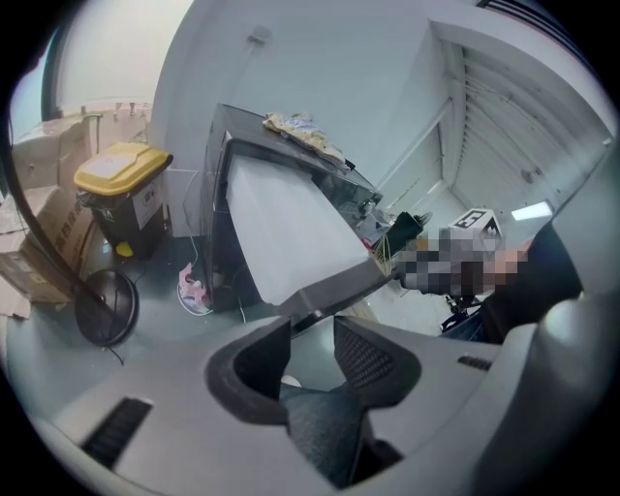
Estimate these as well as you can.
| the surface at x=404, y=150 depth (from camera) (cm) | 148.5 |
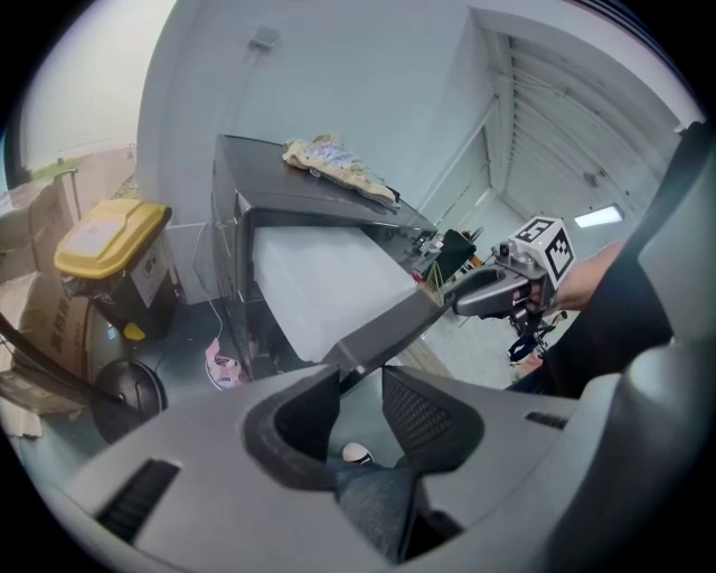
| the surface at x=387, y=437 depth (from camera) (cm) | 76.8 |
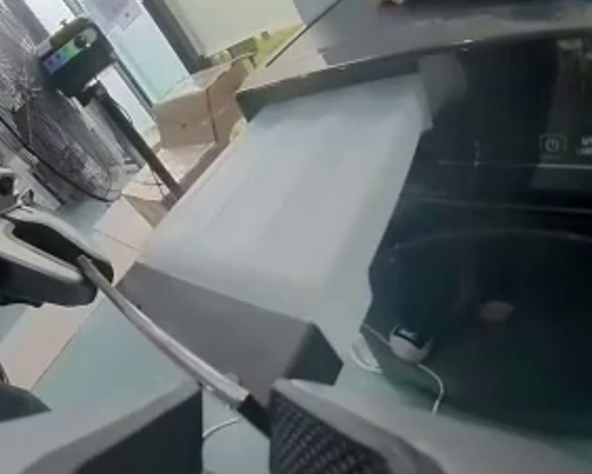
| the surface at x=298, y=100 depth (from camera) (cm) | 31.3 |
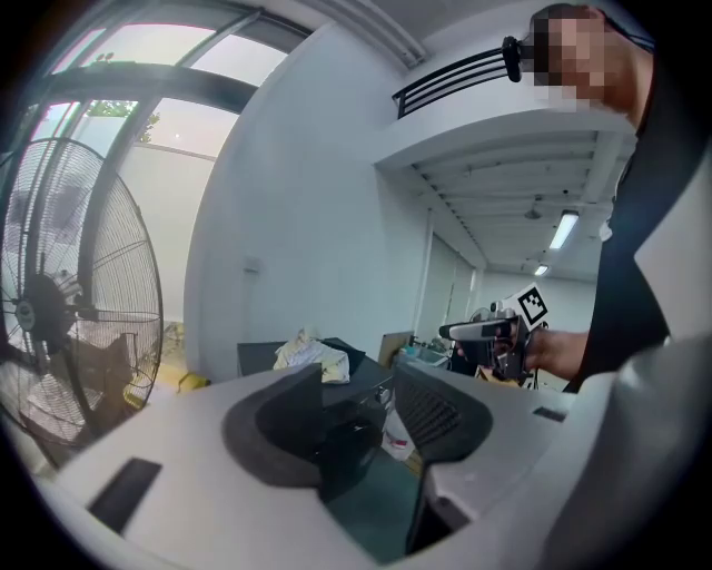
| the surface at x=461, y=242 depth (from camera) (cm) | 314.2 |
